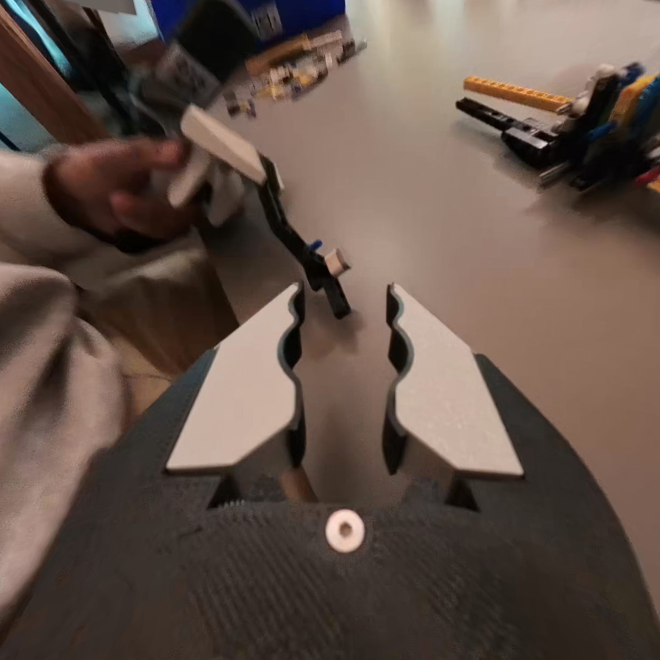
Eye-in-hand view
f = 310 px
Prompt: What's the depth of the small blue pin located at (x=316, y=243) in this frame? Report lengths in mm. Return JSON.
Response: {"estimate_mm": 189}

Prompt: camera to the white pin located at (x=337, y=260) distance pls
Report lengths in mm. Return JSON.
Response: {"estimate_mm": 173}

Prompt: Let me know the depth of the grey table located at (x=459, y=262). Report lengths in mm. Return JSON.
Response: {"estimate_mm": 195}

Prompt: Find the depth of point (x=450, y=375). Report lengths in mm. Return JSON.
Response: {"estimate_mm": 83}

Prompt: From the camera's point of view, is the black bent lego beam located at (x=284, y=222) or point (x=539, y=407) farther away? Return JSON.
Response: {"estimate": "black bent lego beam located at (x=284, y=222)"}

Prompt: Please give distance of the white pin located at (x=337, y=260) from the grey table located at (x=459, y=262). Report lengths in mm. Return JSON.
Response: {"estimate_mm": 83}

